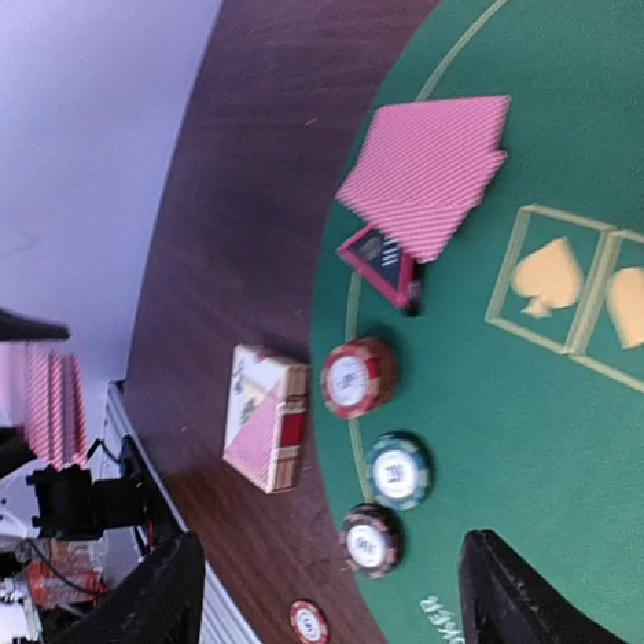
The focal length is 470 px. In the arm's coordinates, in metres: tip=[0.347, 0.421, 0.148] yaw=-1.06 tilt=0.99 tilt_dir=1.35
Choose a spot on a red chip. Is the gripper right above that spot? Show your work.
Red chip: pixel (309, 624)
Where the gripper would land: (556, 470)
Gap right in the image ≈ -0.177 m
Gap up in the image ≈ -0.134 m
Image right, in the arm's axes = (cos(yaw), sin(yaw)) = (cos(-1.06), sin(-1.06)) = (0.489, -0.872)
Image up, in the arm's axes = (-sin(yaw), cos(yaw)) = (0.872, 0.489)
Move = gap right * image right + gap up * image up = -0.177 * (0.489, -0.872) + (-0.134) * (0.872, 0.489) = (-0.203, 0.089) m
Target = tip + move = (0.347, 0.421) + (-0.203, 0.089) = (0.144, 0.510) m
Length of the move = sqrt((-0.203)^2 + 0.089^2) = 0.222 m
Lined up (within 0.02 m)? 0.222 >= 0.02, so no
